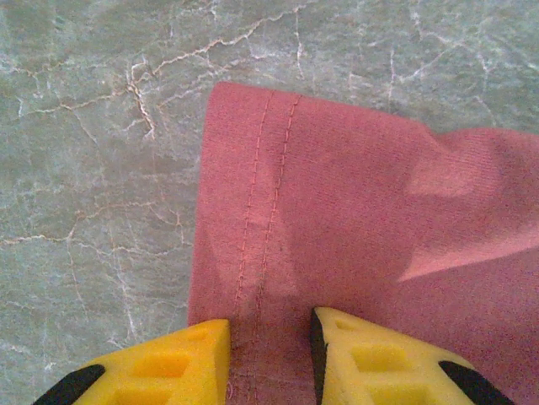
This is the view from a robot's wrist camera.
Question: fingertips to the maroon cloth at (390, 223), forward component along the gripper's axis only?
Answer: 0.5 cm.

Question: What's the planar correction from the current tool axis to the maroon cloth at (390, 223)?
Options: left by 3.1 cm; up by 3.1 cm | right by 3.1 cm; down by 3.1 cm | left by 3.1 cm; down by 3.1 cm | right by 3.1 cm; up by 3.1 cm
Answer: right by 3.1 cm; up by 3.1 cm

